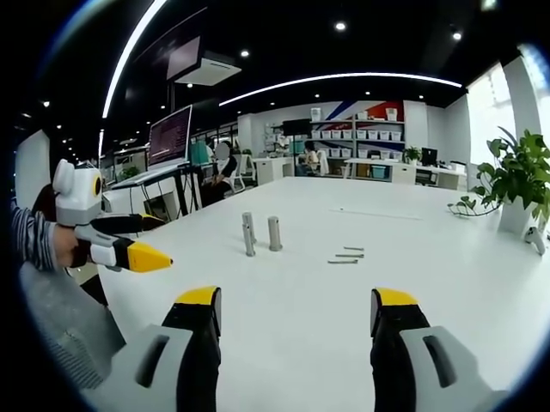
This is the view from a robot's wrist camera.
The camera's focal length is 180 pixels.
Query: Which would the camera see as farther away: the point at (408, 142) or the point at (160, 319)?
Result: the point at (408, 142)
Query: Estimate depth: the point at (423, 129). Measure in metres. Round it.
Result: 3.7 metres
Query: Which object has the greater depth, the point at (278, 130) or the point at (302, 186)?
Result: the point at (278, 130)
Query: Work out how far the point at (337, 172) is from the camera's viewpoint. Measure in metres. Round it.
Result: 5.2 metres
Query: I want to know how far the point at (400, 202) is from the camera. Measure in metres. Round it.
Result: 0.6 metres
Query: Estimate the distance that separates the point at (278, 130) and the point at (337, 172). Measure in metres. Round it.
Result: 2.3 metres
